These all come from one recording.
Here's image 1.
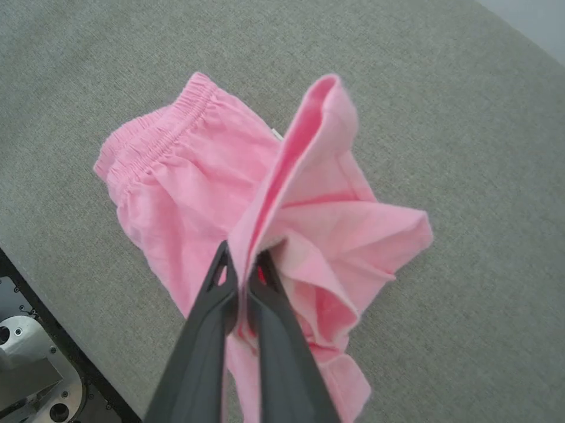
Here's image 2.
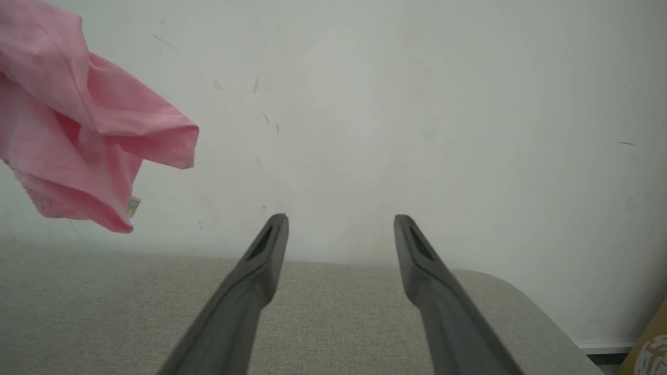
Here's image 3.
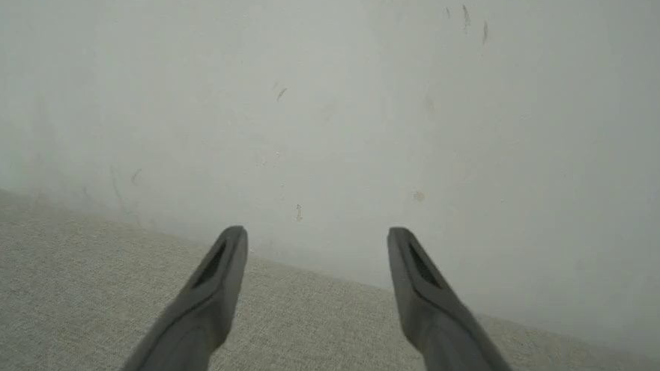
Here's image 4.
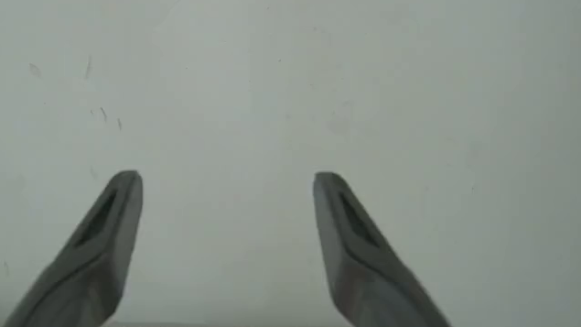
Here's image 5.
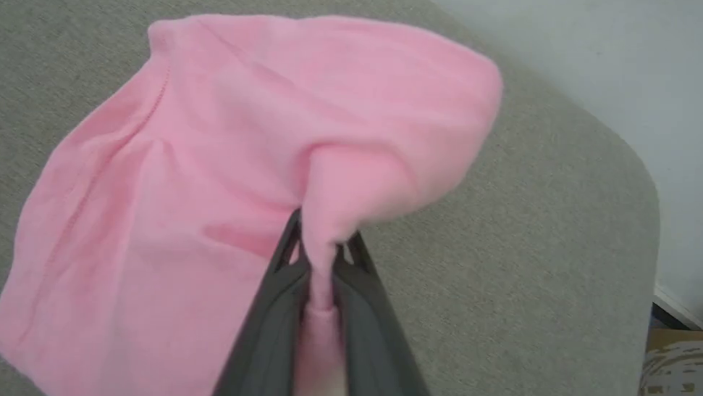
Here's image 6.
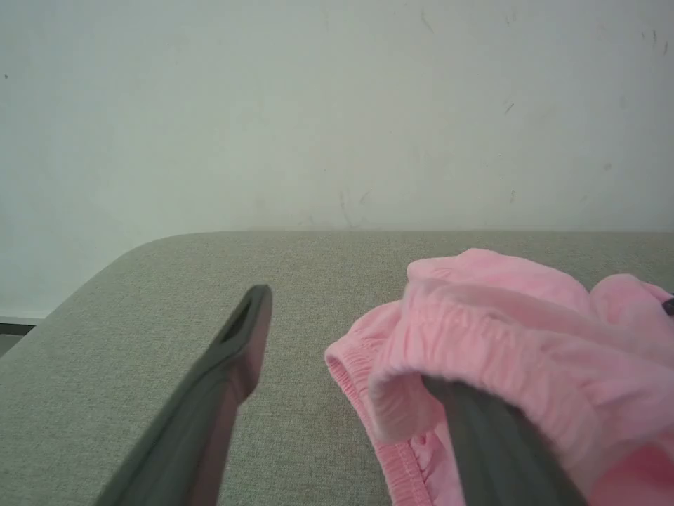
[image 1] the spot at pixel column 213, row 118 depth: 191 millimetres
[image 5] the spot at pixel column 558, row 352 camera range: 261 millimetres
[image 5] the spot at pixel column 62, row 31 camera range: 191 millimetres
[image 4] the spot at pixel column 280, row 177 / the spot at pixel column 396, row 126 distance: 152 millimetres
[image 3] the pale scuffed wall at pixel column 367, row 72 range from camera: 333 millimetres
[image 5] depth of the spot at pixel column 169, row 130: 162 millimetres
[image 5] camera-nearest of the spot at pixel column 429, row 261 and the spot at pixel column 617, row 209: the spot at pixel column 429, row 261
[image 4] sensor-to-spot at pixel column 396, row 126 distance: 560 millimetres
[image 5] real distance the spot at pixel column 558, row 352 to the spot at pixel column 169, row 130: 285 millimetres
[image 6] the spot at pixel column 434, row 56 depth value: 421 millimetres
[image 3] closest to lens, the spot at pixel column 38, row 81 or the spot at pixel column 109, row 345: the spot at pixel column 109, row 345
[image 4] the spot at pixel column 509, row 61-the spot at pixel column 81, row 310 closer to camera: the spot at pixel column 81, row 310
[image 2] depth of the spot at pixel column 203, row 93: 450 millimetres
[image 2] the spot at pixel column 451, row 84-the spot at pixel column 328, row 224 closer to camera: the spot at pixel column 451, row 84
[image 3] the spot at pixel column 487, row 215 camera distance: 347 millimetres
